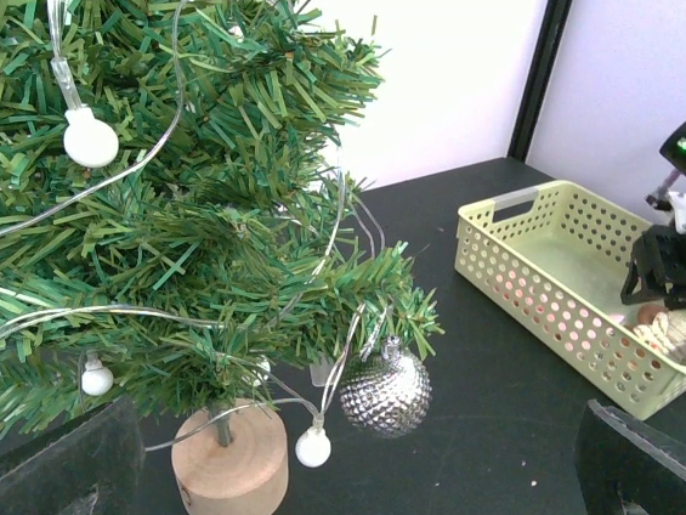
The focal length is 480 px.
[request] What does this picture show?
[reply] A small artificial Christmas tree with string lights and an ornament stands on a dark surface, with a plastic basket holding some items to its right.
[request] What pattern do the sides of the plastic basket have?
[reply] Rows of round holes
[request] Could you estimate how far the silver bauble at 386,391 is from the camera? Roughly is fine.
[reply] ~23cm
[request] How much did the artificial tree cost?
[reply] Can't tell from the photo
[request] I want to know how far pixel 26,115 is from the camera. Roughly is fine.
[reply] ~15cm
